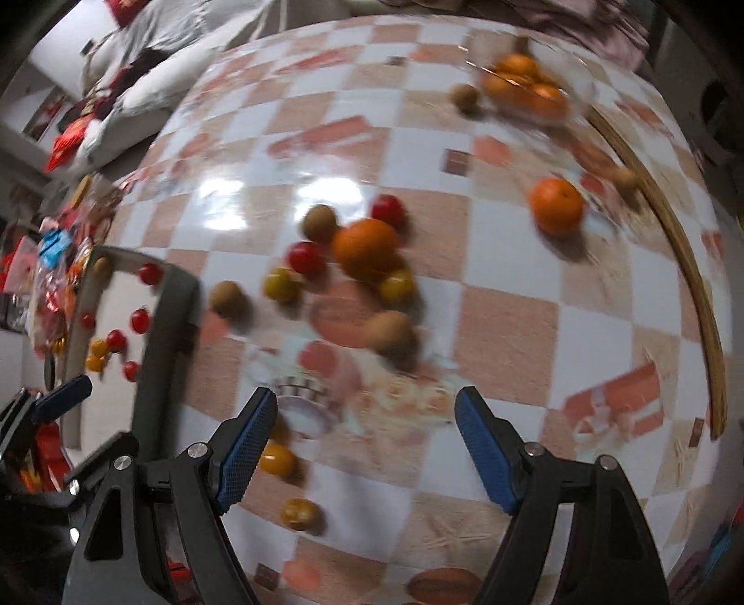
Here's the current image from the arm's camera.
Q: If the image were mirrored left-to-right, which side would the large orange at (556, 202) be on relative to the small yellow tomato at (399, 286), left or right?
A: left
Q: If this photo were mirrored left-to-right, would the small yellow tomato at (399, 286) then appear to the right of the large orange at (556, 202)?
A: yes
